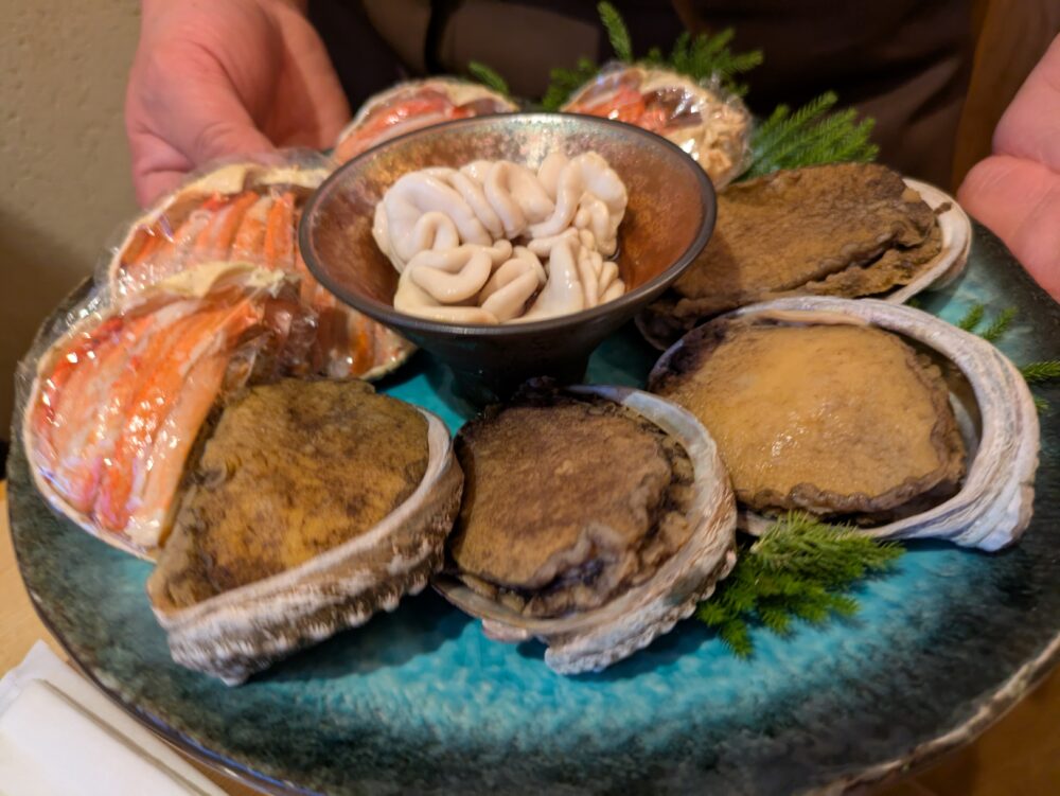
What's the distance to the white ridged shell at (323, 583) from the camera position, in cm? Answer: 30.9cm.
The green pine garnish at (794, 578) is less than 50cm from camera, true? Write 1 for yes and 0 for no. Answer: 1
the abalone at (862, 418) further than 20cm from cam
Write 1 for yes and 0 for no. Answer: 1
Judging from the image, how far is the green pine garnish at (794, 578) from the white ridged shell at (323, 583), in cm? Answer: 13.6cm.
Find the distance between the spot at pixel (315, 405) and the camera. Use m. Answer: 0.362m.
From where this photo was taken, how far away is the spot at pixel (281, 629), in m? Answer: 0.310m.
